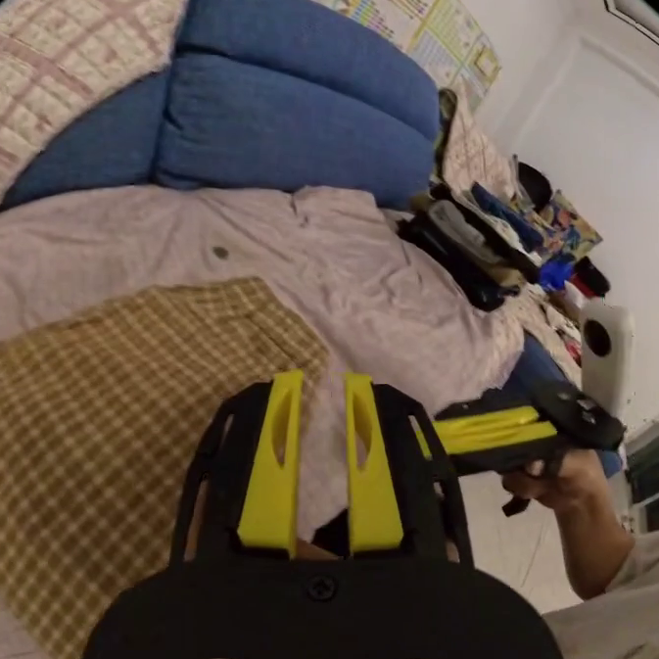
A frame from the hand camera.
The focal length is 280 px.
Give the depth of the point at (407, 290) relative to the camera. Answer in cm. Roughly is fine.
83
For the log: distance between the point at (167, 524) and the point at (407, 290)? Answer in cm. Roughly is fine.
80
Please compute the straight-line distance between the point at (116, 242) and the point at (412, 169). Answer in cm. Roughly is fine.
136
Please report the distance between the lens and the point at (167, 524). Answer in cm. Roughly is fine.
19
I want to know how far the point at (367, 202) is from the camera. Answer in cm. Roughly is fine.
112
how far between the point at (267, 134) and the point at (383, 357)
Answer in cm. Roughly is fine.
78
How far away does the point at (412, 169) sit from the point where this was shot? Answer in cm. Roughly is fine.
130
